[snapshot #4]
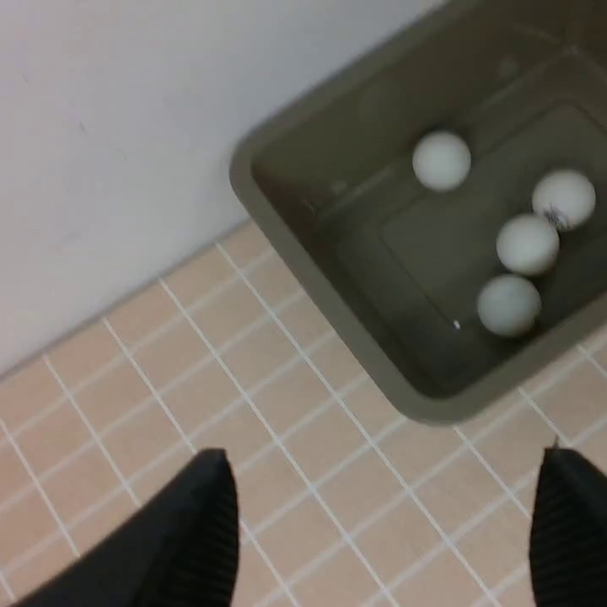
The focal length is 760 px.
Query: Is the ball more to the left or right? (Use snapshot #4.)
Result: right
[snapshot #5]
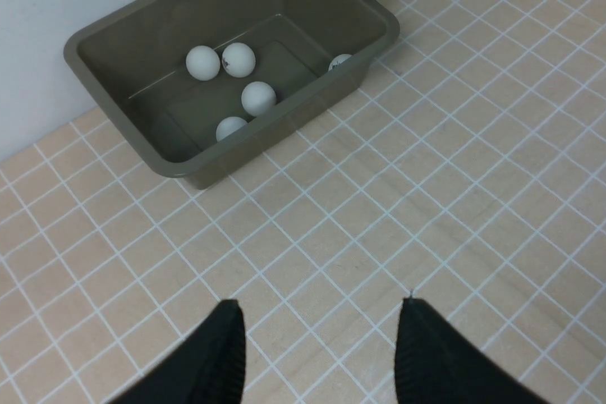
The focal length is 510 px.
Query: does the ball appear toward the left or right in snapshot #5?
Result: left
